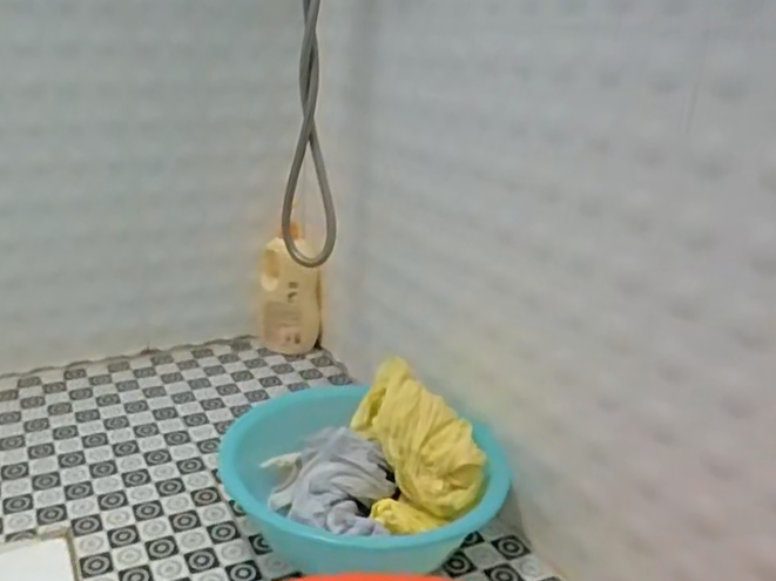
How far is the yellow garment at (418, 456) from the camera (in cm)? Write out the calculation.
Endpoints: (398, 357), (398, 534)
Physical size ~ 20.0 cm
Size in pixels = 534 - 357 = 177 px
Focal length ~ 750 px
Depth = focal length * physical size / size in pixels = 750 * 20.0 / 177 = 84.7 cm
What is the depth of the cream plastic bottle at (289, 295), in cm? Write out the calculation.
Endpoints: (280, 238), (280, 353)
Physical size ~ 19.0 cm
Size in pixels = 353 - 238 = 115 px
Depth = focal length * physical size / size in pixels = 750 * 19.0 / 115 = 123.9 cm
